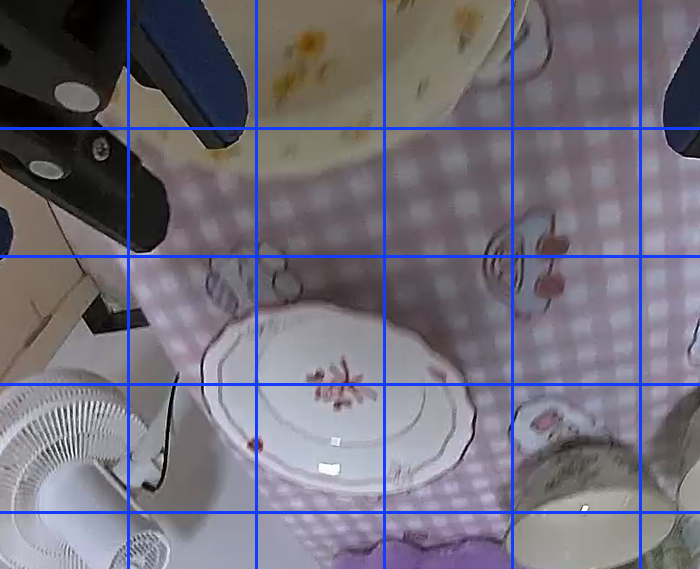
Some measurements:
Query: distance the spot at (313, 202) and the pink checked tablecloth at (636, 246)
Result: about 180 mm
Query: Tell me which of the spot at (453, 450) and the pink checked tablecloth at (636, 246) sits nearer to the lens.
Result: the pink checked tablecloth at (636, 246)
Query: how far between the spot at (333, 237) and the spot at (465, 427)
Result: about 143 mm
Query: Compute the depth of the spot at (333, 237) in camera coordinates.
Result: about 296 mm
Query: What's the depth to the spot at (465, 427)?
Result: about 319 mm
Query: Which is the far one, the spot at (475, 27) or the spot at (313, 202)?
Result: the spot at (313, 202)
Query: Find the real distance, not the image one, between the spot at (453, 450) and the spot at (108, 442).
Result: about 471 mm
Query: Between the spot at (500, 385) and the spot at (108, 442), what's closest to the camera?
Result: the spot at (500, 385)
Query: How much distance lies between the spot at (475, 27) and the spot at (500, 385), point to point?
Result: about 234 mm
